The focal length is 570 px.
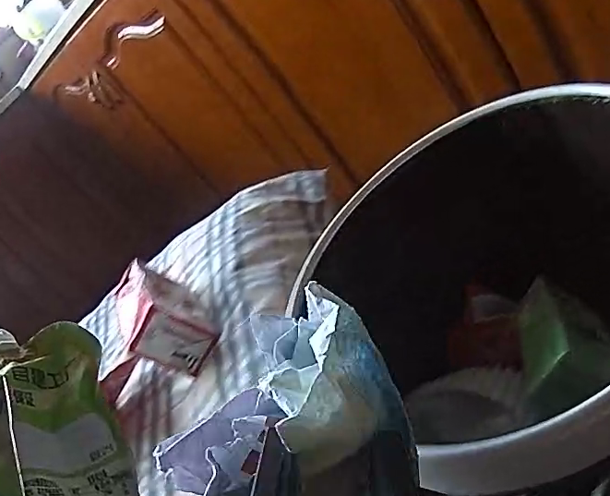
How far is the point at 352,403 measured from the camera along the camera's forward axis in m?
0.110

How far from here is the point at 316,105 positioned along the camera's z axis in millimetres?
887

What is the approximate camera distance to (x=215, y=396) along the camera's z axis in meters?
0.286

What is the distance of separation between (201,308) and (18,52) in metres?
1.850

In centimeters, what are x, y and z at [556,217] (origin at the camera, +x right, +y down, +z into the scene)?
(14.1, -1.9, 30.0)

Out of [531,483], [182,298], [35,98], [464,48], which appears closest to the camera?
[531,483]

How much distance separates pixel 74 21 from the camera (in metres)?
1.040

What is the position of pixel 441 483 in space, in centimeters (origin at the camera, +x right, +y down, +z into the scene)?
(4.4, 7.6, 16.9)

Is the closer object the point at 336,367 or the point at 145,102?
the point at 336,367

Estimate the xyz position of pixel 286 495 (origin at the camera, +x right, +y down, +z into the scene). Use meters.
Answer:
(-0.003, 0.043, 0.094)

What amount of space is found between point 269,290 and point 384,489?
0.776 feet

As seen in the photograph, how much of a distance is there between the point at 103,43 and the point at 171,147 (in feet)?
0.961

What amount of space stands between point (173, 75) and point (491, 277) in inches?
33.84

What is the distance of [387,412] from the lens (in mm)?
112

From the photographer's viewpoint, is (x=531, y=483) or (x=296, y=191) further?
(x=296, y=191)

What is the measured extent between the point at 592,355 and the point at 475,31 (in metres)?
0.489

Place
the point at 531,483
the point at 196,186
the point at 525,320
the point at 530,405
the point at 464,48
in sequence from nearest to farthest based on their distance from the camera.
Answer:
the point at 531,483 → the point at 530,405 → the point at 525,320 → the point at 464,48 → the point at 196,186

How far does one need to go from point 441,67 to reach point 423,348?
48.2 cm

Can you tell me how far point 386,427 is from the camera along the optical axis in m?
0.110

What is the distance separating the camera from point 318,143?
95.9 cm

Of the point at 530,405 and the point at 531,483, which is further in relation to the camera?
the point at 530,405

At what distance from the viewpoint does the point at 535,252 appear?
315mm

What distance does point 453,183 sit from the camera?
0.308m
